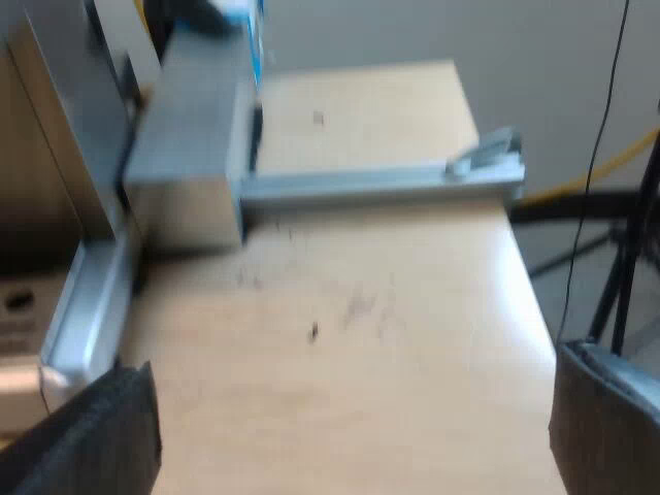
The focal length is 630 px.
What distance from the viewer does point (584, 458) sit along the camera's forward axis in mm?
95

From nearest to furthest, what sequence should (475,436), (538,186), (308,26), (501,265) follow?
1. (475,436)
2. (501,265)
3. (308,26)
4. (538,186)

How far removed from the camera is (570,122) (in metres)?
1.333

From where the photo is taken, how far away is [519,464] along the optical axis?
375 millimetres

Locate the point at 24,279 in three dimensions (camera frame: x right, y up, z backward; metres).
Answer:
(-0.215, -0.014, -0.434)

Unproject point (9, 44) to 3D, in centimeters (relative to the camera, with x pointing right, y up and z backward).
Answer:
(-19.1, 12.4, -36.8)

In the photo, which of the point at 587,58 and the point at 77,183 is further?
the point at 587,58

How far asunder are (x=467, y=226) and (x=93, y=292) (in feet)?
0.983

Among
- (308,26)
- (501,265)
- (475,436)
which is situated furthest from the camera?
(308,26)

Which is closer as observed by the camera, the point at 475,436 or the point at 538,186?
the point at 475,436

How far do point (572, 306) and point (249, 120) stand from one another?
1.098 m

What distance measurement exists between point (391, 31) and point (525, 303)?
2.721 feet

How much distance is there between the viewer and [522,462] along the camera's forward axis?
37.6 cm

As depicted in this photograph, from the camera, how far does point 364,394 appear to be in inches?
16.41

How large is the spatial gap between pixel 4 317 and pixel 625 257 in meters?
0.851

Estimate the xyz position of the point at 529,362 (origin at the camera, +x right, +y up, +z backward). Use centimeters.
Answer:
(12.9, -7.0, -42.8)

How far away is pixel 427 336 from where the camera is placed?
0.451 meters

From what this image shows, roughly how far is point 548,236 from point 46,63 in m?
1.506

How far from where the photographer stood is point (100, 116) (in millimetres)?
465

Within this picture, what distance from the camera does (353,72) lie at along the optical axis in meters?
0.752

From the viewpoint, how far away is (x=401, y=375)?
1.399ft

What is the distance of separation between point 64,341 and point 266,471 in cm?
14.9

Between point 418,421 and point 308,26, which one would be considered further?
point 308,26
